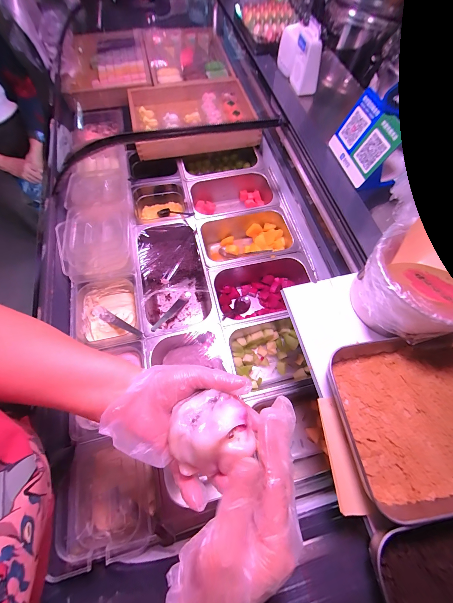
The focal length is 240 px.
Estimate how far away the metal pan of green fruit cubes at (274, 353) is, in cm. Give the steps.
Endpoints: (233, 363), (300, 346)
Actual span ≈ 16.3 cm
Span in the image = sqrt((300 - 233)^2 + (363 - 346)^2) = 69 px
Depth = focal length * actual span / span in the image = 240 * 16.3 / 69 = 56.7 cm
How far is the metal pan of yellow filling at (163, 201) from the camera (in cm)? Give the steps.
Endpoints: (134, 203), (186, 203)
Actual span ≈ 16.0 cm
Span in the image = 186 - 134 = 52 px
Depth = focal length * actual span / span in the image = 240 * 16.0 / 52 = 73.8 cm
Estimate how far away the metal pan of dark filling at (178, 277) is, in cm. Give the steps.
Endpoints: (164, 225), (181, 328)
Actual span ≈ 28.3 cm
Span in the image = sqrt((181 - 164)^2 + (328 - 225)^2) = 104 px
Depth = focal length * actual span / span in the image = 240 * 28.3 / 104 = 65.3 cm
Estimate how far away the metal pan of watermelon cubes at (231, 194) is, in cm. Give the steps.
Endpoints: (192, 201), (271, 188)
Actual span ≈ 25.5 cm
Span in the image = sqrt((271 - 192)^2 + (201 - 188)^2) = 80 px
Depth = focal length * actual span / span in the image = 240 * 25.5 / 80 = 76.5 cm
